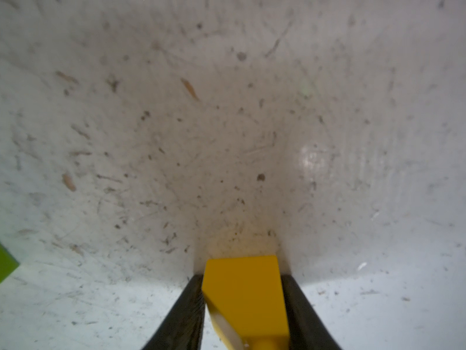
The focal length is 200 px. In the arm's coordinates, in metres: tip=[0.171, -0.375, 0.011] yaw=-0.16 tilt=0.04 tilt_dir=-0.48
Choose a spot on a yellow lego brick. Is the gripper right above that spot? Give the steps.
Yellow lego brick: at (244, 291)
Where the gripper would land: (242, 284)
Gap right in the picture: about 0.001 m
Gap up in the picture: about 0.019 m, after correcting for the viewing angle (in raw pixels, the point is below the landing spot)
Picture right, in the arm's axes = (cos(yaw), sin(yaw)) = (cos(-0.16), sin(-0.16)) = (0.987, -0.159)
Picture up, in the arm's axes = (-sin(yaw), cos(yaw)) = (0.159, 0.987)
Move = gap right * picture right + gap up * picture up = 0.001 * (0.987, -0.159) + 0.019 * (0.159, 0.987) = (0.004, 0.019) m
New position = tip + move = (0.171, -0.375) + (0.004, 0.019) = (0.175, -0.356) m
Distance to move = sqrt(0.004^2 + 0.019^2) = 0.019 m
Lined up (within 0.02 m)? 0.019 < 0.02, so yes
